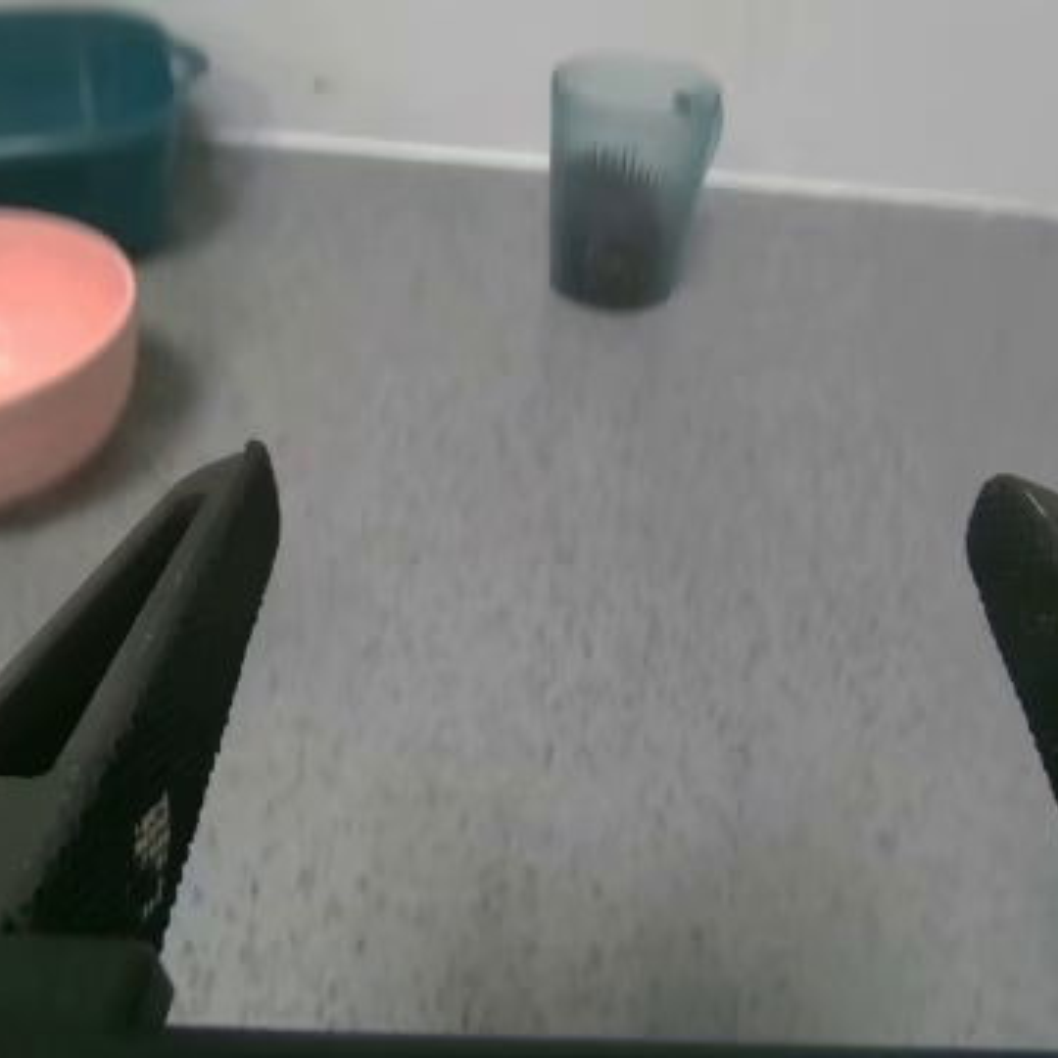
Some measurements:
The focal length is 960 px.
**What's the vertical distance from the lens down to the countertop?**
0.268 m

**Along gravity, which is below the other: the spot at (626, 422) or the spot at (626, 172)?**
The spot at (626, 422)

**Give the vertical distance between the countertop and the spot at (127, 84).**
0.052 m

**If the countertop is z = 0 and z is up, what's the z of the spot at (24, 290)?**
0.045 m

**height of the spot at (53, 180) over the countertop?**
0.064 m

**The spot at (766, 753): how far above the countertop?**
0.000 m

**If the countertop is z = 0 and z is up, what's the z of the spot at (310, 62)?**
0.058 m

